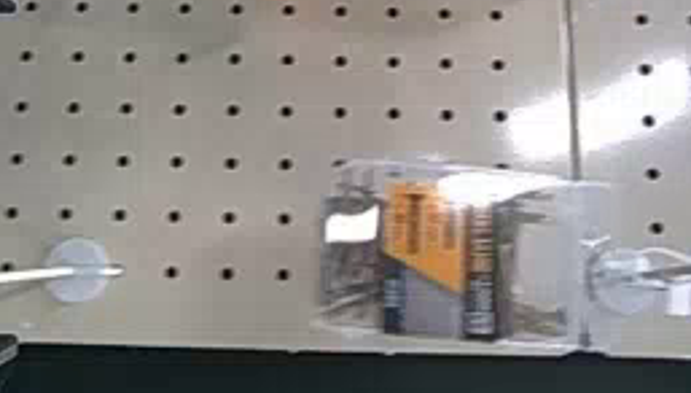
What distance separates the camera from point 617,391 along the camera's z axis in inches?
13.50

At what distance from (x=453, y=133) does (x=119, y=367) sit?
22.2 cm

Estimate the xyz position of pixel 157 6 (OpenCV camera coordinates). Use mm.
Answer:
(-105, -106, 312)

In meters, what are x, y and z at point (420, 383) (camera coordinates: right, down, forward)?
(0.040, 0.102, 0.331)

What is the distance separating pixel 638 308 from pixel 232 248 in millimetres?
213

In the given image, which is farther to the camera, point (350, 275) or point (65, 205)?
point (65, 205)

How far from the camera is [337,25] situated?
1.058ft

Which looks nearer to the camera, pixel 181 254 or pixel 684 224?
pixel 181 254

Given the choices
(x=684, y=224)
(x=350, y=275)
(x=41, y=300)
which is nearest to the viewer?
(x=350, y=275)

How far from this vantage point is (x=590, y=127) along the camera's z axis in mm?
333

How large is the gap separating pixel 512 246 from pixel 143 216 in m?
0.183

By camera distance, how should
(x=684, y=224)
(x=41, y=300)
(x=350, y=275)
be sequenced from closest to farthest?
(x=350, y=275) → (x=41, y=300) → (x=684, y=224)

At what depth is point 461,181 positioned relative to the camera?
0.736 ft

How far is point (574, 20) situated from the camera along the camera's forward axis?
1.112ft

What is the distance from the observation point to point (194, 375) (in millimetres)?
317

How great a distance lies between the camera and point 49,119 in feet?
0.980

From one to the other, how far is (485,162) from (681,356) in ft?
0.459

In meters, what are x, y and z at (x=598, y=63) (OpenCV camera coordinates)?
(0.138, -0.074, 0.337)

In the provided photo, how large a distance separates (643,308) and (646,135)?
0.092 m

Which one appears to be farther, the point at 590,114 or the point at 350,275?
the point at 590,114

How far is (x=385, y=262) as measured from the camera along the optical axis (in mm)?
216

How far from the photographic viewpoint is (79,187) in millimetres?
297

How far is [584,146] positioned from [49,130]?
0.951 ft
